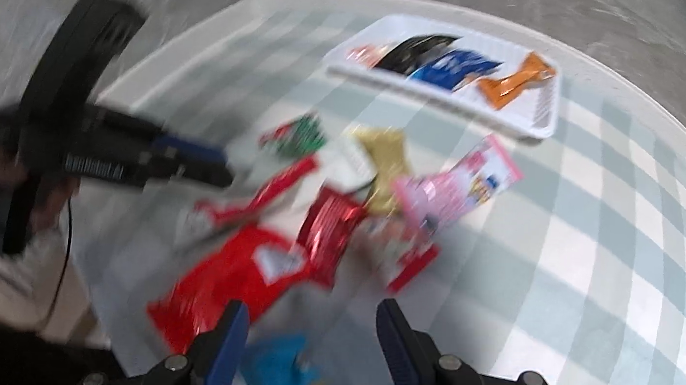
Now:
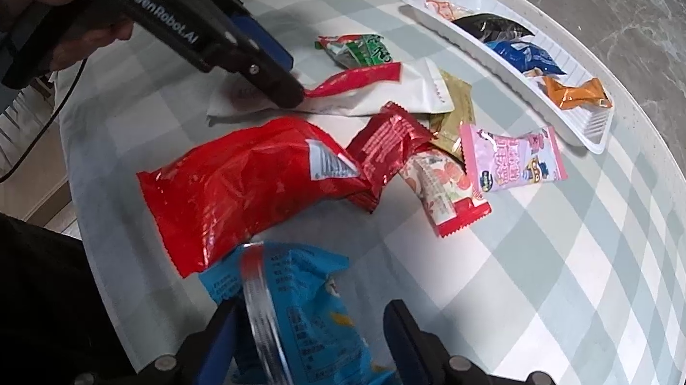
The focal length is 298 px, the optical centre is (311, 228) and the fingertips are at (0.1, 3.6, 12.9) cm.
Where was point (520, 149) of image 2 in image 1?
[457, 179]
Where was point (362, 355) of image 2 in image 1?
out of view
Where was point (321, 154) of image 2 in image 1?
[268, 263]
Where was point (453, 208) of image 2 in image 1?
[400, 263]
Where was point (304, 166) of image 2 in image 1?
[259, 275]
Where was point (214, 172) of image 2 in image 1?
[197, 294]
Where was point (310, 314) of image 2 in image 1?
out of view
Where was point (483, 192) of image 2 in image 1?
[429, 235]
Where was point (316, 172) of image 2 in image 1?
[269, 277]
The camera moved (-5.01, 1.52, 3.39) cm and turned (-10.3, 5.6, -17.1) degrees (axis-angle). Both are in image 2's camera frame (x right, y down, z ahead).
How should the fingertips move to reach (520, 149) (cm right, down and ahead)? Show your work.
In image 1: (457, 179)
Lens distortion: too large to triangulate
Depth by eye ≈ 16.9 cm
Right of the camera ≈ 15.0 cm
Down from the camera ≈ -5.7 cm
From the fingertips = (right, down, depth) - fingertips = (15.0, -5.7, 16.9) - (0.1, 3.6, 12.9) = (14.9, -9.3, 4.0) cm
Between the fingers? no
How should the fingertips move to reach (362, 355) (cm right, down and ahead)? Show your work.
In image 1: out of view, so can't triangulate
Depth by eye ≈ 11.7 cm
Right of the camera ≈ 2.2 cm
Down from the camera ≈ 5.4 cm
From the fingertips = (right, down, depth) - fingertips = (2.2, 5.4, 11.7) - (0.1, 3.6, 12.9) = (2.1, 1.8, -1.2) cm
Between the fingers? maybe
